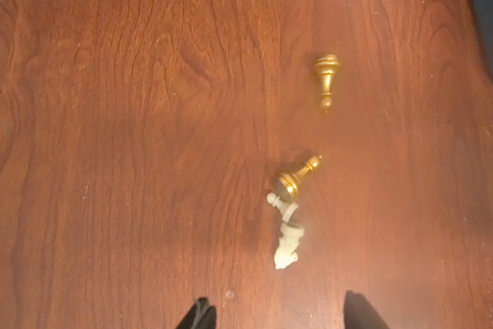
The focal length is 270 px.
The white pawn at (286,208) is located 4.2 in from the end effector's fingertips.
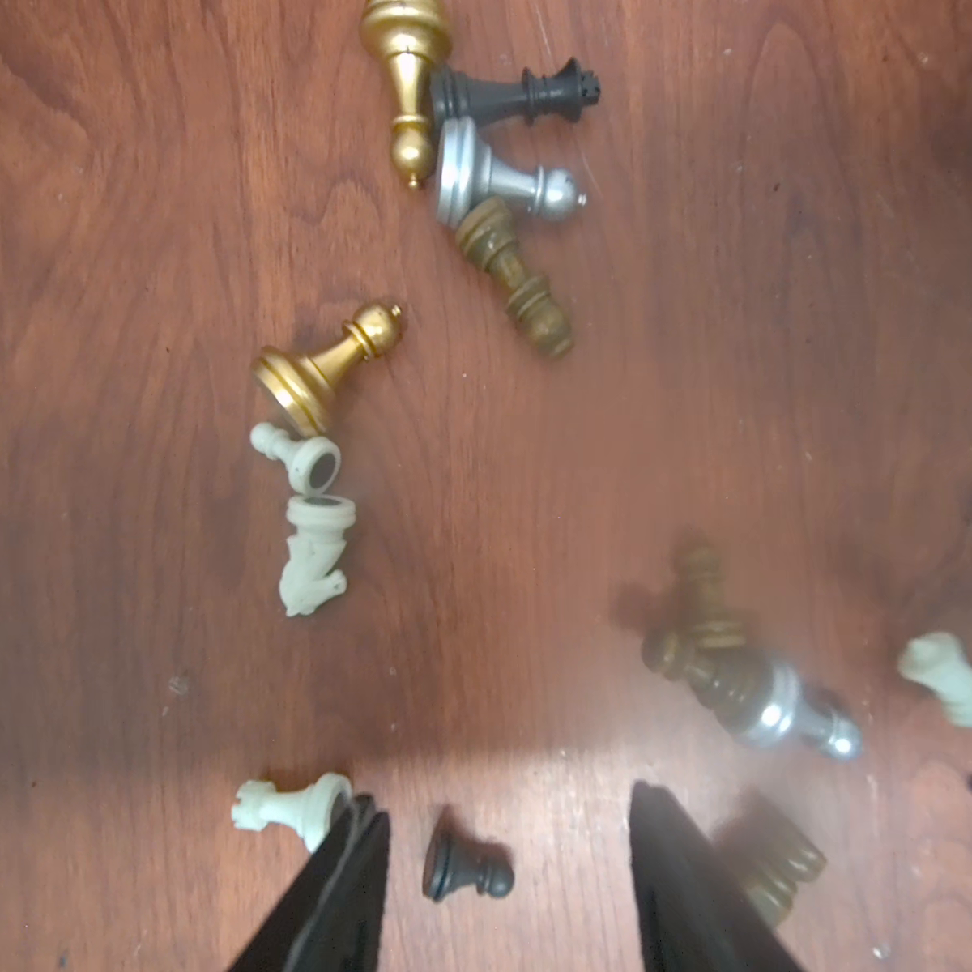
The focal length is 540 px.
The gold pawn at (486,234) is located 5.1 in from the end effector's fingertips.
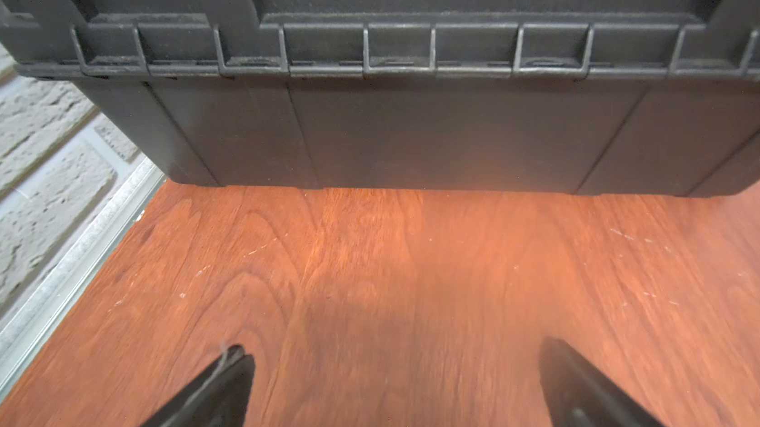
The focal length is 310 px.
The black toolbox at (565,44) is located 4.6 in from the end effector's fingertips.
